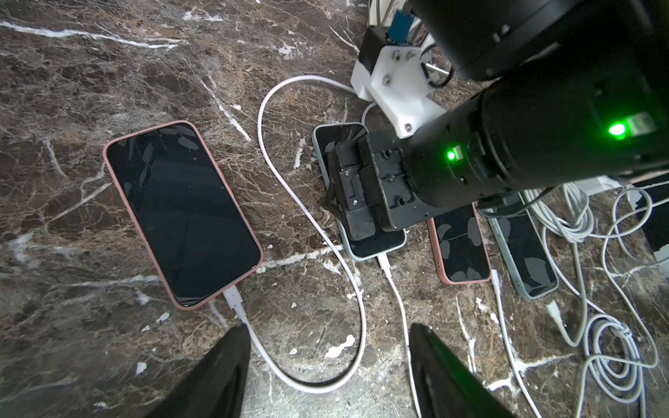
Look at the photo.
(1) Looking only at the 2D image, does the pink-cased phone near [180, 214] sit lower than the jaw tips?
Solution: No
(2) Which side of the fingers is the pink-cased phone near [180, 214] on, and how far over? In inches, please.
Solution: Left by 4.9 inches
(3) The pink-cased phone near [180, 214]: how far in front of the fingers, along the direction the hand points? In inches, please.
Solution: 4.3 inches
